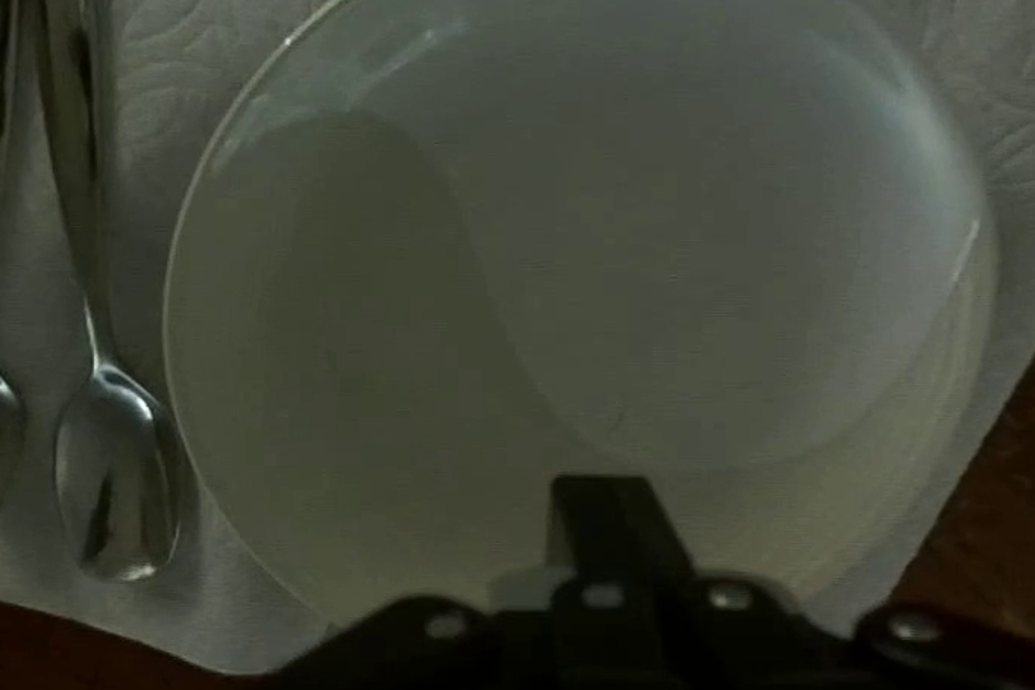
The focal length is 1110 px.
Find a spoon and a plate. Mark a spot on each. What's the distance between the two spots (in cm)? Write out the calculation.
Spoon: at (119, 469), depth ≈ 33.8 cm
Plate: at (585, 226), depth ≈ 30.7 cm
Offset across the image ≈ 15.2 cm
Depth offset = 33.8 − 30.7 = 3.1 cm
Distance = √(offset across the image² + depth offset²) = √(15.2² + 3.1²) = 15.5 cm
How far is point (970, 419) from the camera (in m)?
0.343
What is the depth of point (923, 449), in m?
0.329
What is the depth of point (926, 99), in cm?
28.9
